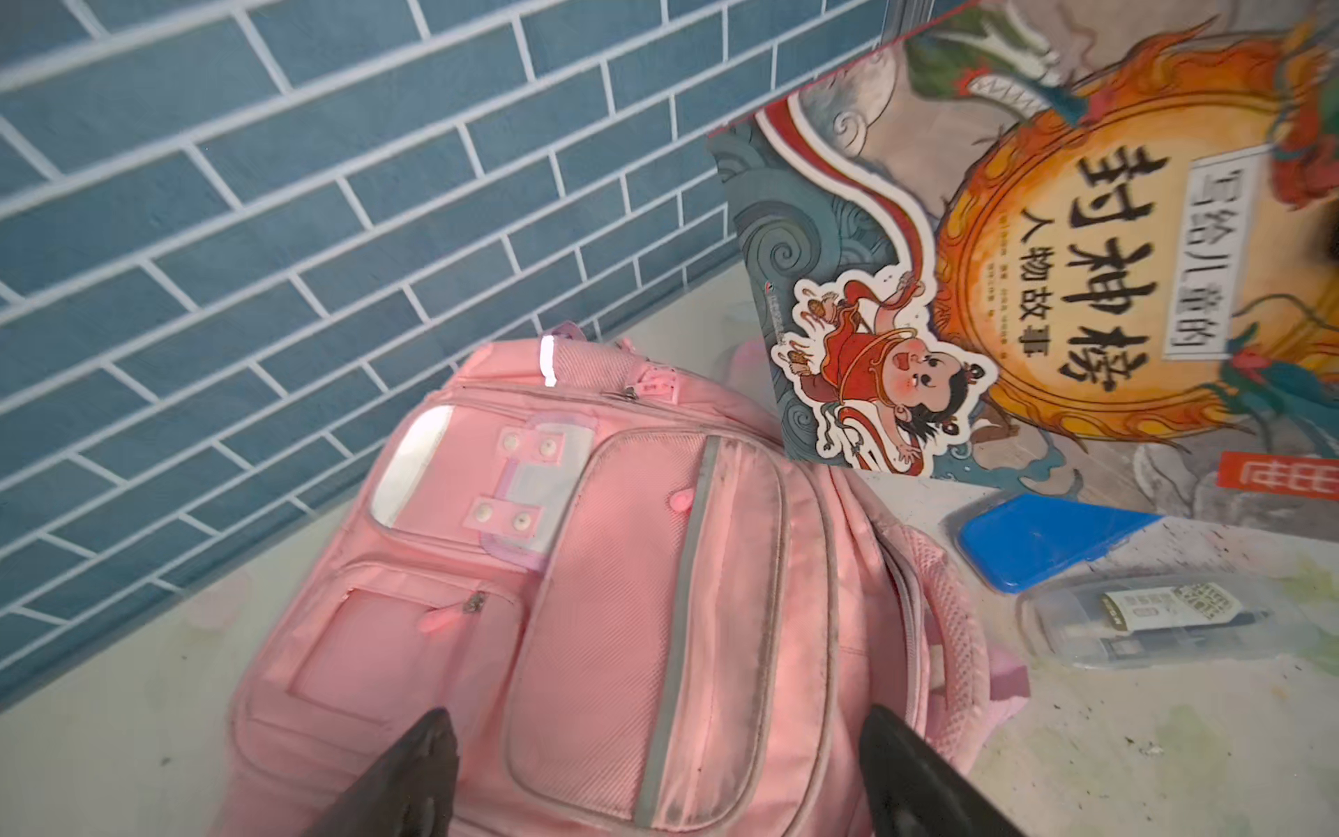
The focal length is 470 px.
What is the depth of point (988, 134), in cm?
15.7
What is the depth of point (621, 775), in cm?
24.1
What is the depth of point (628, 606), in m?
0.294
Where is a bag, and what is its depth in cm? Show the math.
Location: (648, 597)
Opposite edges: (304, 586), (961, 586)
Size in the image = 961 - 304 = 657 px
Actual size: about 44.4 cm
Distance = focal length * actual size / size in the image = 470 * 44.4 / 657 = 31.8 cm
